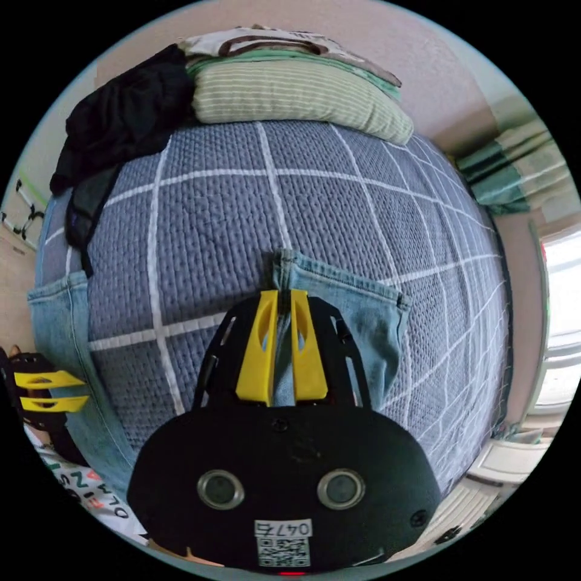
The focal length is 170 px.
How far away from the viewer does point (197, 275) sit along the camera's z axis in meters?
0.16

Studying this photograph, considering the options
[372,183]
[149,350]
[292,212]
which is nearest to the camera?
[149,350]

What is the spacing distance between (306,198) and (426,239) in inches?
11.01

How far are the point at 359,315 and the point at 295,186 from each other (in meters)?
0.19

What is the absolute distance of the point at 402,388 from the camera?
225 mm

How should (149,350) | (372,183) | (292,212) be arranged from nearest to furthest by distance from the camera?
(149,350) → (292,212) → (372,183)

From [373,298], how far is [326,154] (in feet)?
0.84

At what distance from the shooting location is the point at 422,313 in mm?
254

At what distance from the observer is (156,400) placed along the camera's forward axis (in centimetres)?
12.6

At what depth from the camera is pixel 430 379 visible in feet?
0.83

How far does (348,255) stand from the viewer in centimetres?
21.7

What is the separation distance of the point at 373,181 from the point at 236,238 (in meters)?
0.28

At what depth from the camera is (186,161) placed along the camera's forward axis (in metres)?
0.17

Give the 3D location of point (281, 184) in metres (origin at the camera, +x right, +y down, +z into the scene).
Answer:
(-0.015, -0.150, 0.204)

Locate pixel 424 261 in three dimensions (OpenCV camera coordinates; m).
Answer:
(0.264, -0.066, 0.274)

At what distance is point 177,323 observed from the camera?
146 millimetres

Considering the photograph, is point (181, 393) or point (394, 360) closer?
point (181, 393)

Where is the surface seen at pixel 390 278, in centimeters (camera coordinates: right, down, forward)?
(15.3, -2.5, 23.7)

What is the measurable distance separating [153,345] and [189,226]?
132 millimetres

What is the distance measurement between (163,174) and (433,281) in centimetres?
49.4

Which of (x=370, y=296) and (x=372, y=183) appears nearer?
(x=370, y=296)

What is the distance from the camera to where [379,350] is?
0.681 feet

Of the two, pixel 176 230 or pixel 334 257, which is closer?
pixel 176 230
